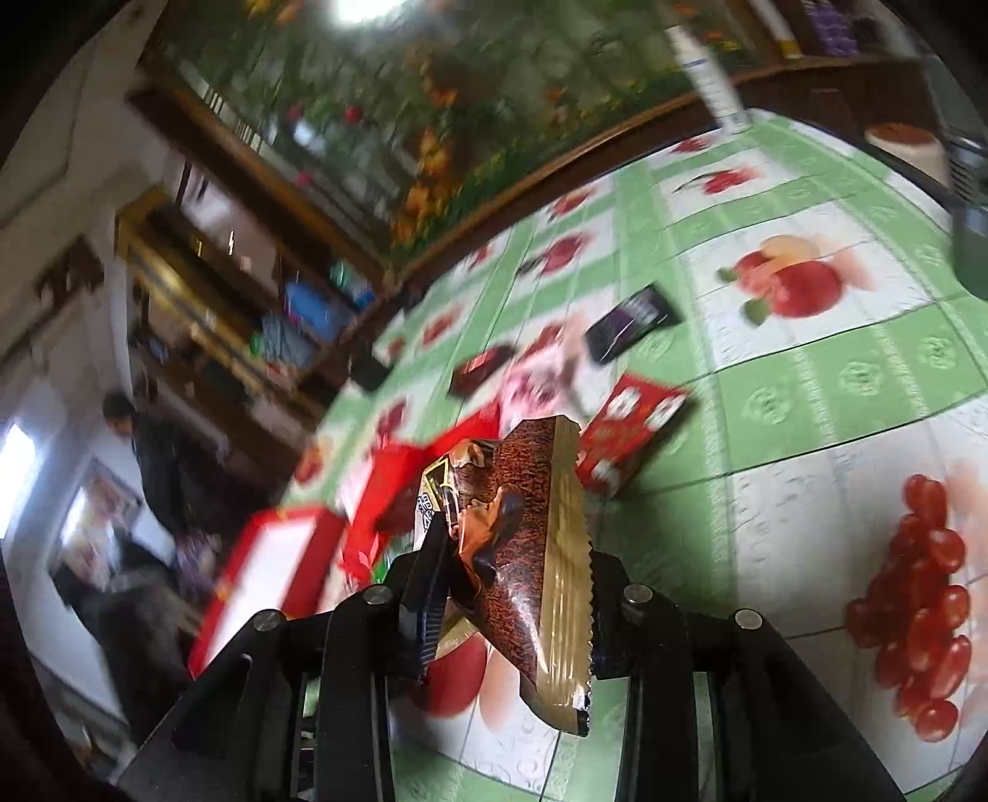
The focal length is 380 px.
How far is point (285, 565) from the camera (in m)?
0.358
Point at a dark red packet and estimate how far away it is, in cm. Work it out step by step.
Pixel: (482, 369)
Opposite edges: (448, 395), (507, 341)
Size in the image = √((507 − 448)² + (395 − 341)²) = 80 px
True size ≈ 7.3 cm
Distance = focal length × true size / size in the image = 380 × 7.3 / 80 = 34.7 cm
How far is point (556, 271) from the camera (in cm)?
37.7
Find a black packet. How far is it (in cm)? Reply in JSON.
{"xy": [629, 321], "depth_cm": 21.7}
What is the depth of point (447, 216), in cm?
127.9
